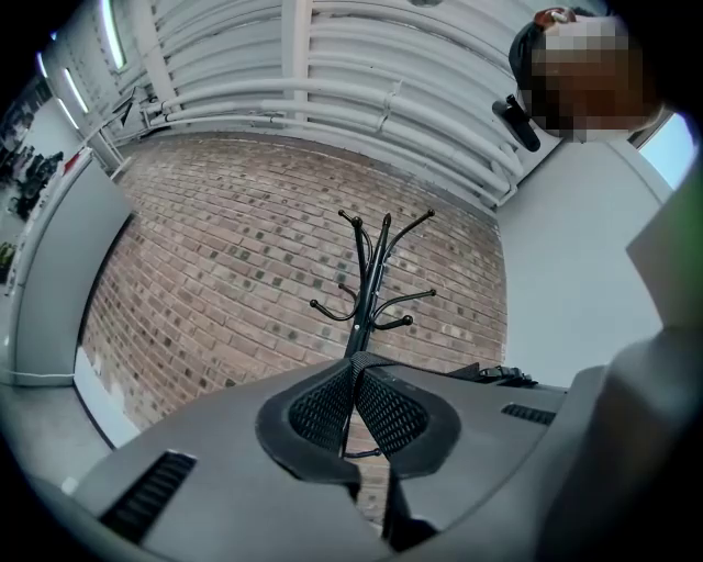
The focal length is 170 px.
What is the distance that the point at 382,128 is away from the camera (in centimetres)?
83.1

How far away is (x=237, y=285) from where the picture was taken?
63.9cm

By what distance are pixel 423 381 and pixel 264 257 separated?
77.3 cm

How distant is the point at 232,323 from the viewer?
1.925 ft

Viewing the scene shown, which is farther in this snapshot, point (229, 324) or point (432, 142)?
point (432, 142)

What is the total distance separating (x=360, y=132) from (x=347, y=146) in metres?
0.20

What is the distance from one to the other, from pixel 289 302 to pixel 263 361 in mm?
259

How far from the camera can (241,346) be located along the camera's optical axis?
56.4 cm

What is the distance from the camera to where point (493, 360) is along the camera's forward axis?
2.307 ft

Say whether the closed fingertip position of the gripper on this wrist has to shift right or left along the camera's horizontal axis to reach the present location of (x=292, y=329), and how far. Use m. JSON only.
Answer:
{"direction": "left", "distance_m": 0.236}

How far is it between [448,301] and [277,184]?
1151 mm

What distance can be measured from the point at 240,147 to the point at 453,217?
168.3cm

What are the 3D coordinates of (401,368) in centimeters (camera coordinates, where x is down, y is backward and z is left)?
(5.5, -9.3, -3.1)

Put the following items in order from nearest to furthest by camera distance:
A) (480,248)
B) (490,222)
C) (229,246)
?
(229,246) < (480,248) < (490,222)

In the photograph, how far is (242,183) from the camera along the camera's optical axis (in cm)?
82.1

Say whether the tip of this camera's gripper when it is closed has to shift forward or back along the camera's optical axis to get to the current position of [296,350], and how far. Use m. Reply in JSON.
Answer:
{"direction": "forward", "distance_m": 0.487}

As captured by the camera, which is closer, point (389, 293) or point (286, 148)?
point (389, 293)

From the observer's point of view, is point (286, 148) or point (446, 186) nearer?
point (286, 148)

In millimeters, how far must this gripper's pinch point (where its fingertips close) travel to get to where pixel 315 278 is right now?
620

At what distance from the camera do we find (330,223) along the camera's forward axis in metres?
0.81

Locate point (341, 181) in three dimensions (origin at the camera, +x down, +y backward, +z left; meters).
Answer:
(-0.605, -0.930, 0.058)

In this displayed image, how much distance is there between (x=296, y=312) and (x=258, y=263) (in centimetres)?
28.1

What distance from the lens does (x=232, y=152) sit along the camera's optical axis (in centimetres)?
91.9

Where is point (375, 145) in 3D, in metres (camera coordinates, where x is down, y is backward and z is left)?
(-1.010, -1.036, -0.184)

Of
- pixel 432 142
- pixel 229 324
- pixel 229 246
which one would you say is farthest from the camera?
pixel 432 142

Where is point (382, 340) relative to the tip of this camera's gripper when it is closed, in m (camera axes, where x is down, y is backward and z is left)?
(0.202, -0.552, -0.127)

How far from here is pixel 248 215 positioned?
756mm
